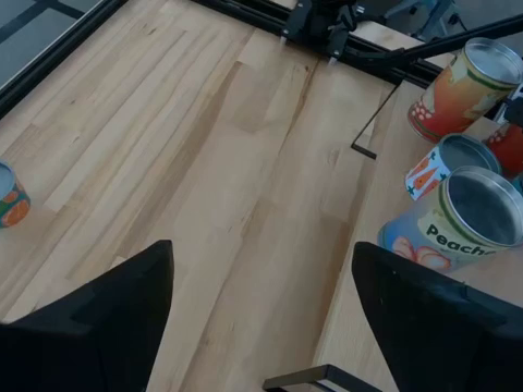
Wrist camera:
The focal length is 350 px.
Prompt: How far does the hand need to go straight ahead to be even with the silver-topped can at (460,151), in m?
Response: I'd say 0.250 meters.

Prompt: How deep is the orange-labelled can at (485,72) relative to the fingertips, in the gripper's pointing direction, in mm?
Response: Something like 277 millimeters.

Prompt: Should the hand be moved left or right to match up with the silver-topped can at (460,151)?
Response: From what I can see, right.

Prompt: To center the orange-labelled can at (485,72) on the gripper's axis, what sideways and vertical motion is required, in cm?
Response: It's 23.8 centimeters right and 5.6 centimeters up in the gripper's frame.

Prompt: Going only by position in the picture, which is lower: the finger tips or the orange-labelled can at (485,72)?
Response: In the picture, the finger tips appear lower than the orange-labelled can at (485,72).

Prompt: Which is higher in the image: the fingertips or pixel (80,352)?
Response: In the image, the fingertips appear higher than pixel (80,352).

